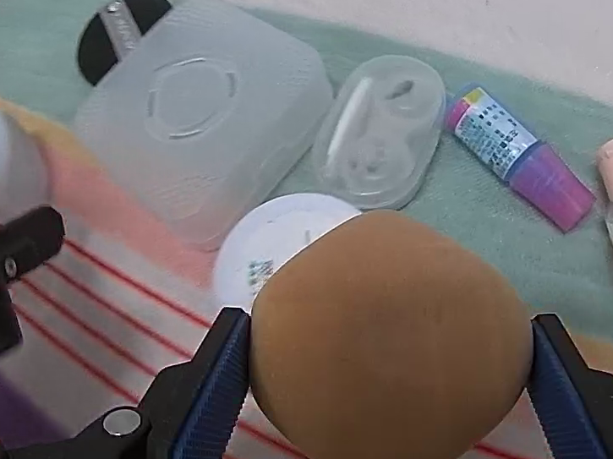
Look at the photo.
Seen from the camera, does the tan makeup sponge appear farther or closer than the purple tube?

closer

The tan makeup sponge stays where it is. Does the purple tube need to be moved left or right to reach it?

left

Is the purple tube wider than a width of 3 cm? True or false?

false

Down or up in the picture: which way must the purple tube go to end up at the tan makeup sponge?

down

